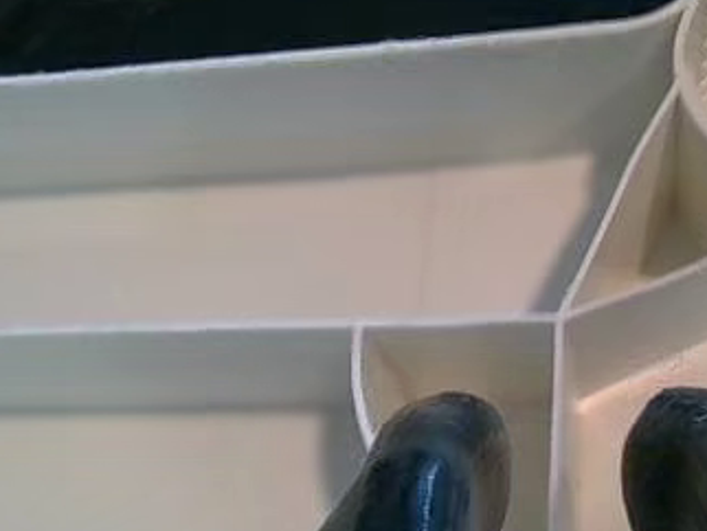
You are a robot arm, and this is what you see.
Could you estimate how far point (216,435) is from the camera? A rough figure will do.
The camera is 17 centimeters from point (216,435).
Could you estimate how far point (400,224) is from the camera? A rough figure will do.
The camera is 19 centimeters from point (400,224).
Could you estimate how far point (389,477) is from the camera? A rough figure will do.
The camera is 8 centimeters from point (389,477).
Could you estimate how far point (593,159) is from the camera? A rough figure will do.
The camera is 18 centimeters from point (593,159).
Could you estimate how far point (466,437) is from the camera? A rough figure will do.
The camera is 8 centimeters from point (466,437).
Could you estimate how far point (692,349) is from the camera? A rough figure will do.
The camera is 15 centimeters from point (692,349).
